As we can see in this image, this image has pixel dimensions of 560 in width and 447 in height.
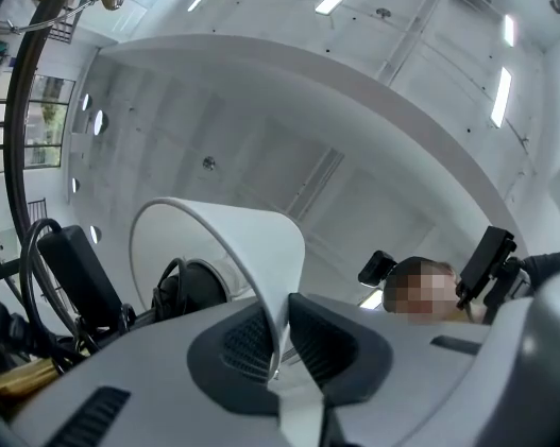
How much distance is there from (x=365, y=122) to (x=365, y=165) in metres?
0.986

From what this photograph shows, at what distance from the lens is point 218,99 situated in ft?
7.768

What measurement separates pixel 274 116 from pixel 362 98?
1.661 m

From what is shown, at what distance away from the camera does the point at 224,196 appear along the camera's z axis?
9.171ft

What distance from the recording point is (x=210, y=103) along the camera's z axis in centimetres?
242.7

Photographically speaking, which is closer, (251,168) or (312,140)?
(312,140)

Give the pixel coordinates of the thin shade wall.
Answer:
[243, 243]

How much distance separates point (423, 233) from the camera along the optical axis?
183.8 cm

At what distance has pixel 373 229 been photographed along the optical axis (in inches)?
81.95

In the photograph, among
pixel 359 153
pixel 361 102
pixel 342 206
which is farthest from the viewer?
pixel 342 206

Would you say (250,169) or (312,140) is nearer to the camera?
(312,140)

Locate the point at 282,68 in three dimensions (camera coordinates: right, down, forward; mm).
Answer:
(19, -1127, 882)

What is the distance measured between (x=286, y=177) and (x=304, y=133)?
69.8 centimetres

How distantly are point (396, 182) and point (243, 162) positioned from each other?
2.277m

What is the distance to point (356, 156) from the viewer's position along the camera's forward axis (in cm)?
185.5

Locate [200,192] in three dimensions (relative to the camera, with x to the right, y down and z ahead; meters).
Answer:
(-1.586, -0.608, 2.958)

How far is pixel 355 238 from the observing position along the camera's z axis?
2.187 metres

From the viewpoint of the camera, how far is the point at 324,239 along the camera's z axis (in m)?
2.333
